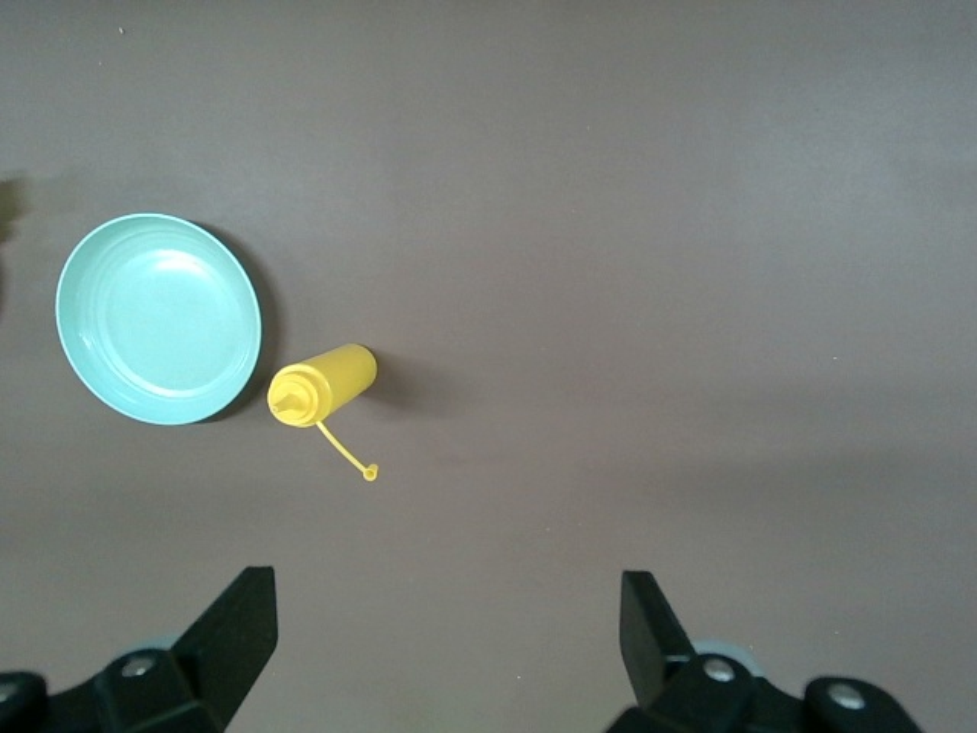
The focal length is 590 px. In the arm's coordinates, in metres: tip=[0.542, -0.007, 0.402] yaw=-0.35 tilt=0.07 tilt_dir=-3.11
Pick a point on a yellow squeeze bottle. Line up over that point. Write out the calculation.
Yellow squeeze bottle: pixel (316, 385)
Spot straight below the gripper: (506, 370)
Offset right in the image ≈ -0.133 m
Offset up in the image ≈ 0.011 m, after correcting for the viewing angle (in raw pixels, the point is below the landing spot)
Image right, in the arm's axes = (cos(yaw), sin(yaw)) = (cos(-0.35), sin(-0.35)) = (0.939, -0.343)
Image up, in the arm's axes = (-sin(yaw), cos(yaw)) = (0.343, 0.939)
Move = offset right * image right + offset up * image up = -0.133 * (0.939, -0.343) + 0.011 * (0.343, 0.939) = (-0.121, 0.056) m
Goal = tip + move = (0.542, -0.007) + (-0.121, 0.056) = (0.421, 0.049) m
Length of the move = sqrt((-0.121)^2 + 0.056^2) = 0.133 m
Lined up to begin with (within 0.02 m)? 0.133 >= 0.02, so no
